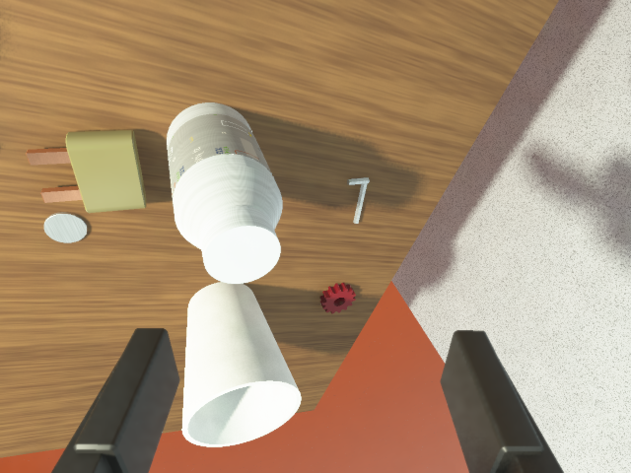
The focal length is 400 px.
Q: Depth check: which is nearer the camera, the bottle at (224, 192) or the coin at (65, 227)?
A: The bottle, I think.
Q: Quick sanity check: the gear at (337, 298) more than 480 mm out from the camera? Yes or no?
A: No.
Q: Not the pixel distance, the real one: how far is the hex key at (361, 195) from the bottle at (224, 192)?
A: Around 141 mm, point to point.
